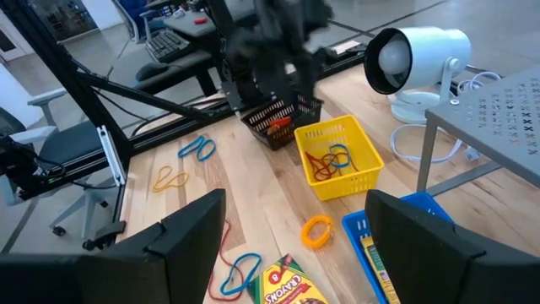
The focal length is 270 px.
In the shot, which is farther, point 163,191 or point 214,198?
point 163,191

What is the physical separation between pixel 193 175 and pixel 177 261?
1.811 feet

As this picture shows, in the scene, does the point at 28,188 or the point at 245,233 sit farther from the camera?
the point at 28,188

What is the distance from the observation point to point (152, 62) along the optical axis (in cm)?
113.3

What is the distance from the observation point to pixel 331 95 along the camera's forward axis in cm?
70.1

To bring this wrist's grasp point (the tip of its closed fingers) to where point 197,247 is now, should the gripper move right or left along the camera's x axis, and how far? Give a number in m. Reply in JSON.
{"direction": "left", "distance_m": 0.031}

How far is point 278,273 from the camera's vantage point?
0.364 metres

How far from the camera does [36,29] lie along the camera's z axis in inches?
21.04

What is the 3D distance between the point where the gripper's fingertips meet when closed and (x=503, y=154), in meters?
0.236

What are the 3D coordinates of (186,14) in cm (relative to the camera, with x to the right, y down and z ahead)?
(-40.9, -68.0, 134.6)

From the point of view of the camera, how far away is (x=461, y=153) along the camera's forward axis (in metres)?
0.448

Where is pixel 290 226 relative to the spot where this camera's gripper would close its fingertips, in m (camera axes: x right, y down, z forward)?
(0.022, 0.097, 0.320)

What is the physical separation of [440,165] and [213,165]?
1.421ft

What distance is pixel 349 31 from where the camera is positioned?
346.5cm

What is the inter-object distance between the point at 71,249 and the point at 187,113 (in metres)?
1.662

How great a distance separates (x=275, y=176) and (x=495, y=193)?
0.339 m

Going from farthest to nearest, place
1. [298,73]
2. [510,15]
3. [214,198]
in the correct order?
1. [510,15]
2. [298,73]
3. [214,198]

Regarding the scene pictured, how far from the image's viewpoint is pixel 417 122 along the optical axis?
20.78 inches

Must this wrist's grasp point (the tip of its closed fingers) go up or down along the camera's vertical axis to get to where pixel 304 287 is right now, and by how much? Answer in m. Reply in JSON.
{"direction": "down", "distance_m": 0.150}

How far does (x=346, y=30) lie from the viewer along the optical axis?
352.5 cm

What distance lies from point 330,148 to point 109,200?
6.552 ft

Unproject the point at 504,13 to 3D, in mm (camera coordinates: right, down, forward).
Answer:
(2339, -1382, 2719)

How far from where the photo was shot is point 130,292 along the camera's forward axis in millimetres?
47

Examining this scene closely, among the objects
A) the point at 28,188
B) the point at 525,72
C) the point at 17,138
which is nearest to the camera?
the point at 525,72

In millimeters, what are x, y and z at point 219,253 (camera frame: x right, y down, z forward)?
(-78, 157, 426)

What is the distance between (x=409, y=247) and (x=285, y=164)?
1.536 ft

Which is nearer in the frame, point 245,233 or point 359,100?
point 245,233
